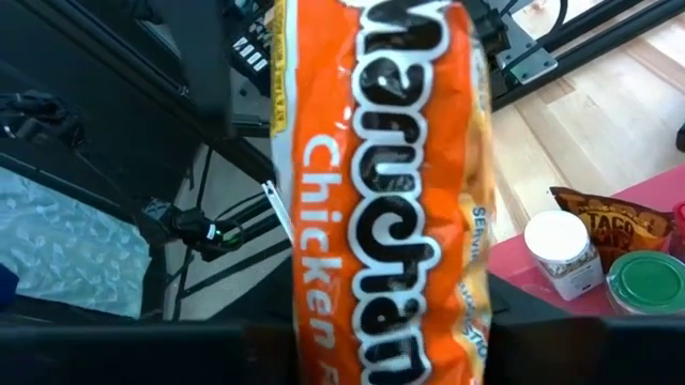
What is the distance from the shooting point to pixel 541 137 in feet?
1.484

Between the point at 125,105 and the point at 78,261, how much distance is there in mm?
1347

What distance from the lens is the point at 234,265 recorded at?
2136mm

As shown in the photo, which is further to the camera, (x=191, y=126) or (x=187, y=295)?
(x=187, y=295)

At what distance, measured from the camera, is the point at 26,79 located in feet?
7.279

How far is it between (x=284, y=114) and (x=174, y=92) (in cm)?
44.7

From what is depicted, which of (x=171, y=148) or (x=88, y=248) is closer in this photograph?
(x=88, y=248)

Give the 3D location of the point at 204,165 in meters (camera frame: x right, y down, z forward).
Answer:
(-1.239, -0.230, 3.182)

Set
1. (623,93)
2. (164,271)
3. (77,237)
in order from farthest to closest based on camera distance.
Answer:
(164,271)
(77,237)
(623,93)

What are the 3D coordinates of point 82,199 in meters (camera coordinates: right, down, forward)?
(-1.750, 0.062, 2.345)

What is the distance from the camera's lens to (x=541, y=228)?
291 mm

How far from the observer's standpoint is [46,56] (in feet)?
7.375

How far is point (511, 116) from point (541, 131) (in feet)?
0.172

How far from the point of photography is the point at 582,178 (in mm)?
396

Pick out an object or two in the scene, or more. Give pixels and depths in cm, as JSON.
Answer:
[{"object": "taco packet", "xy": [599, 209], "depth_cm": 28.1}, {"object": "orange instant-noodle packet", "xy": [391, 183], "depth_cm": 5.5}, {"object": "white-lidded jar", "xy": [562, 255], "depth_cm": 27.3}, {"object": "green-lidded jar", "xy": [642, 283], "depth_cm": 23.4}]

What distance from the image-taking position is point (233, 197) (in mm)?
2538

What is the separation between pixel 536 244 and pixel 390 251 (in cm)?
28.1

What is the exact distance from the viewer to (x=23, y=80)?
87.20 inches
